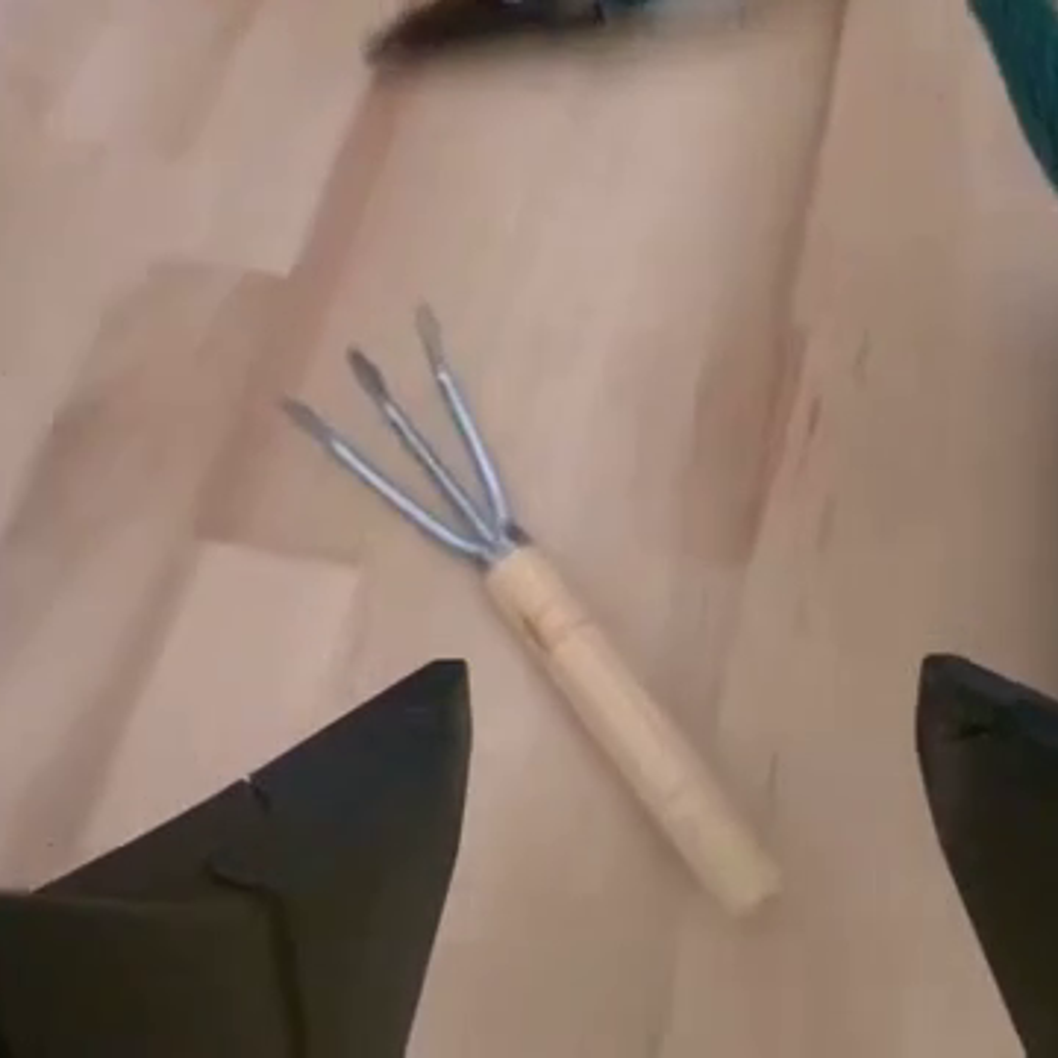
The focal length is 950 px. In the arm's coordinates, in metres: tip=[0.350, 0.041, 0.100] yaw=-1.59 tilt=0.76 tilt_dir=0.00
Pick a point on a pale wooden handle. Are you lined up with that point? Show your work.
Pale wooden handle: pixel (633, 730)
Spot straight below the gripper: (669, 805)
Error right in the picture ≈ -0.007 m
Error up in the picture ≈ 0.016 m
Picture right, in the arm's axes = (cos(yaw), sin(yaw)) = (cos(-1.59), sin(-1.59)) = (-0.019, -1.000)
Picture up, in the arm's axes = (-sin(yaw), cos(yaw)) = (1.000, -0.019)
Move = error right × picture right + error up × picture up = -0.007 × (-0.019, -1.000) + 0.016 × (1.000, -0.019) = (0.016, 0.007) m
New position = tip + move = (0.350, 0.041) + (0.016, 0.007) = (0.366, 0.048) m
Distance to move = √(0.016² + 0.007²) = 0.017 m
Lined up (within 0.02 m)? 0.017 < 0.02, so yes
